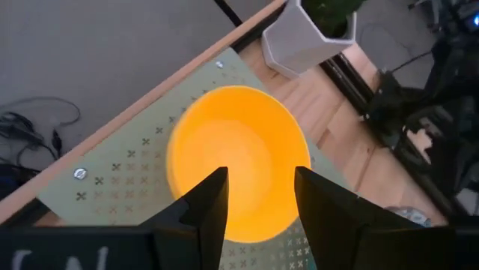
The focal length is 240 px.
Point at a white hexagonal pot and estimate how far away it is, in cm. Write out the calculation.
Position in the image: (298, 47)
Endpoints: (263, 32), (343, 49)
Span in the image = √((343 − 263)² + (49 − 32)²) = 82 px
True span ≈ 16.0 cm
Distance from the camera = focal length × true span ÷ span in the image = 240 × 16.0 ÷ 82 = 46.8 cm
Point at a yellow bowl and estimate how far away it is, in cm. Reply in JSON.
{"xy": [236, 131], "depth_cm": 23.8}
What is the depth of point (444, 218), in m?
0.675
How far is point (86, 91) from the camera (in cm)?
109.6
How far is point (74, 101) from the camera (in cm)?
106.3
